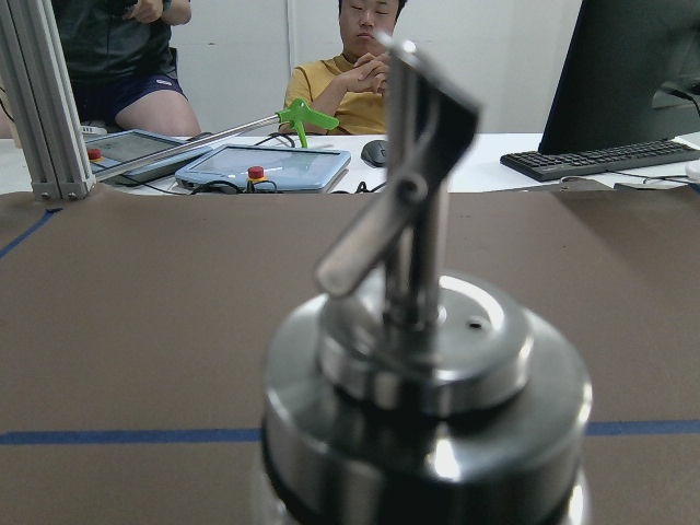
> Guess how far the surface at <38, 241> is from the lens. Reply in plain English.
Somewhere near 21.0 inches.
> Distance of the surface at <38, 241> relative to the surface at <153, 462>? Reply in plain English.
Estimated: 14.1 inches.
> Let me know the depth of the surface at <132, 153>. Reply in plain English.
Its depth is about 42.1 inches.
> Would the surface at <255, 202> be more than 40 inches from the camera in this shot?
nope
